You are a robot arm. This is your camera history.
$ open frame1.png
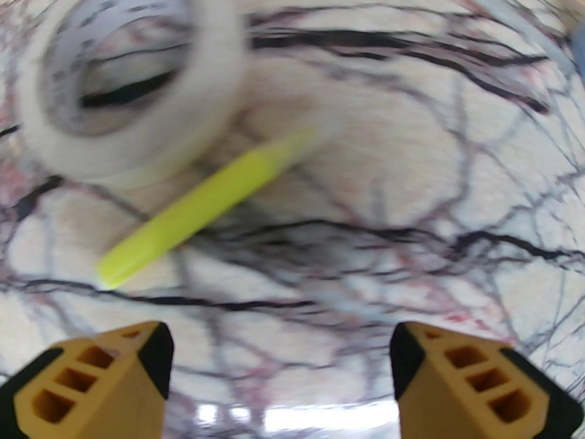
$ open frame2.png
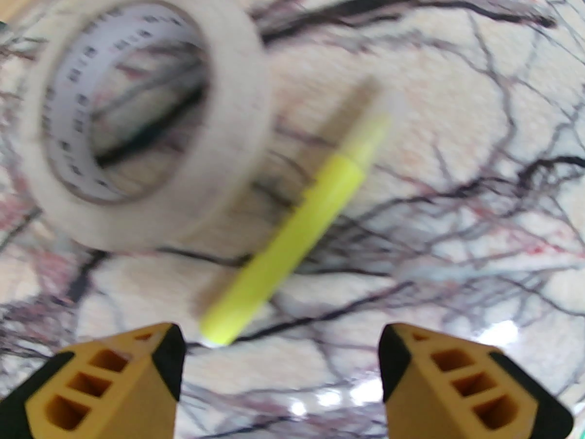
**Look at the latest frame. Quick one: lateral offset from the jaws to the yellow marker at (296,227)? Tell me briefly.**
It comes to 1.2 cm to the right.

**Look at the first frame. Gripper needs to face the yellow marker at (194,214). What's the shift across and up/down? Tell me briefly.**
Move 2.9 cm to the left and 1.1 cm up.

